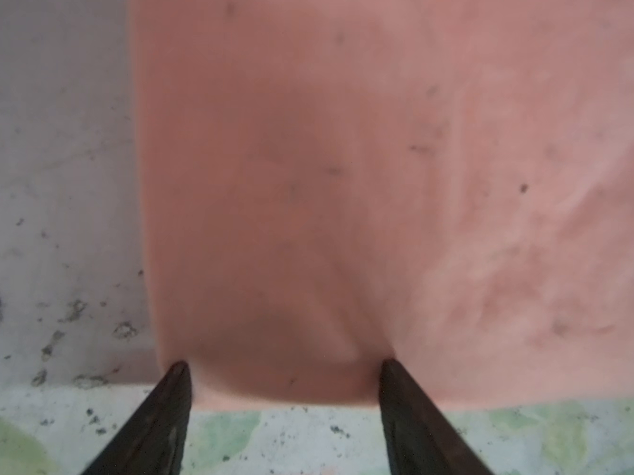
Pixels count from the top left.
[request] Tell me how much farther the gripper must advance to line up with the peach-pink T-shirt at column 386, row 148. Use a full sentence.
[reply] Measured along the approach axis, the fingertips are short of the peach-pink T-shirt at column 386, row 148 by 0.7 inches.
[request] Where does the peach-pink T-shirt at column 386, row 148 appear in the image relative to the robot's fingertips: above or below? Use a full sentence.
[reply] In the image, the peach-pink T-shirt at column 386, row 148 is above the robot's fingertips.
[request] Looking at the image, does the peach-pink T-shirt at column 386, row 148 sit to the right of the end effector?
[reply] Yes.
